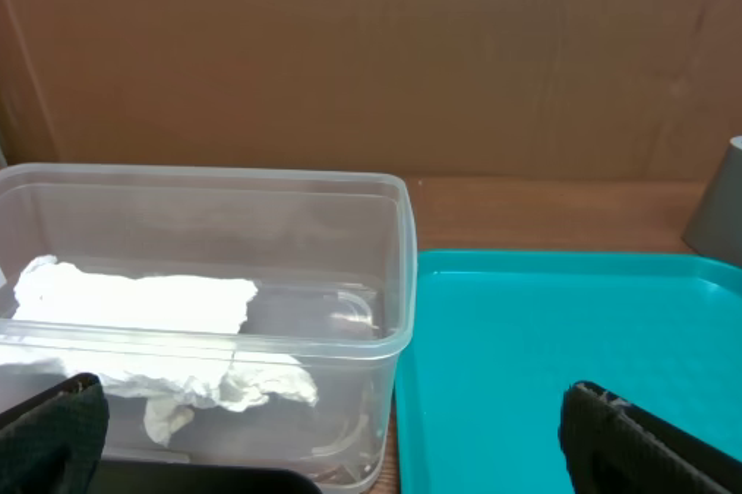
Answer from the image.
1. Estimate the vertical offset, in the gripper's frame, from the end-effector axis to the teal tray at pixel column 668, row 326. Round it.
Down: 15 centimeters.
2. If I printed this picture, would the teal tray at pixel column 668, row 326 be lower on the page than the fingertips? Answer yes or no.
No.
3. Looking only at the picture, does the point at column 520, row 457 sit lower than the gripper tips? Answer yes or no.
Yes.
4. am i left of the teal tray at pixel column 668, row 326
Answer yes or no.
Yes.
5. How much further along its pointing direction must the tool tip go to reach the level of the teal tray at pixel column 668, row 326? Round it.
22 centimeters.
